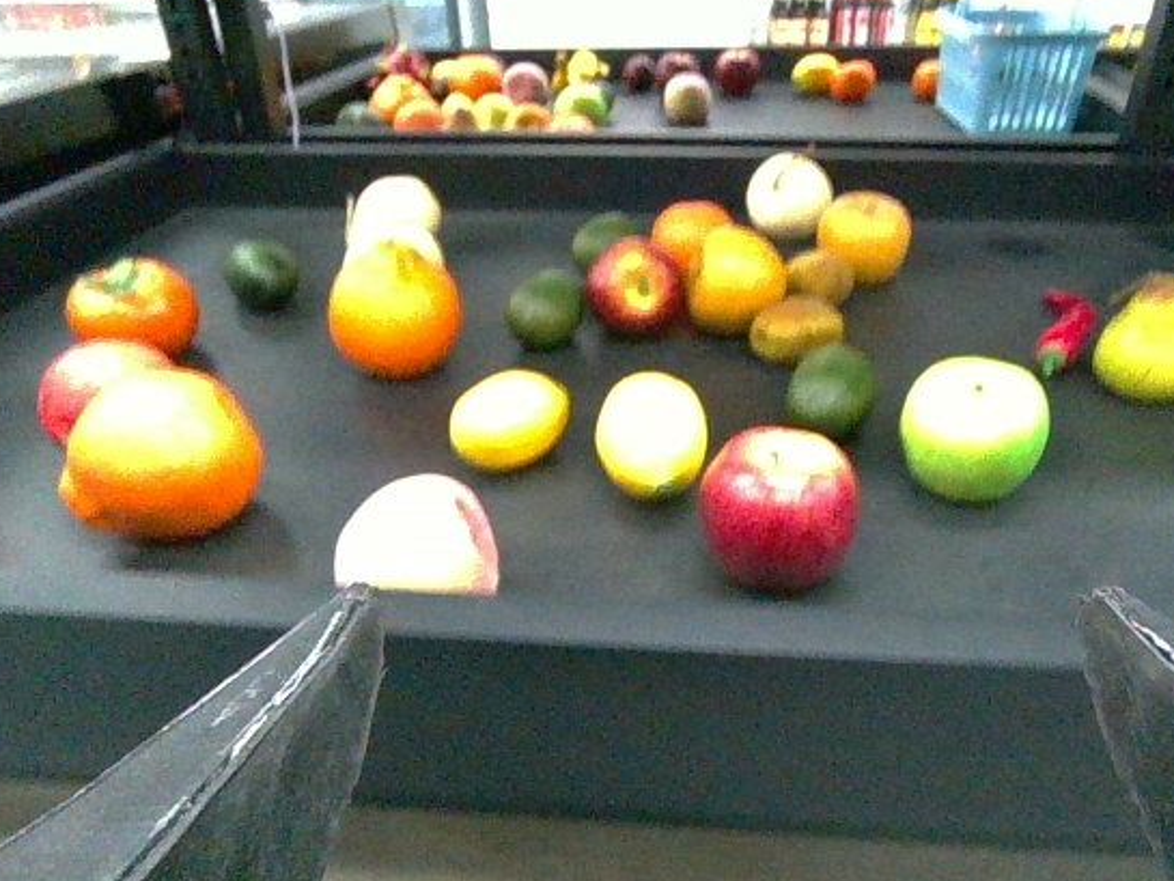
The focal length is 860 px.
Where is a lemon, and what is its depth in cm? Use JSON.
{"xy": [651, 436], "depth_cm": 50.4}
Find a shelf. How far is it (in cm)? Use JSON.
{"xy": [1172, 548], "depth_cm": 48.7}
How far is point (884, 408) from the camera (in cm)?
62.0
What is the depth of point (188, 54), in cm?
153.7
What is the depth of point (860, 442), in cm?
58.0
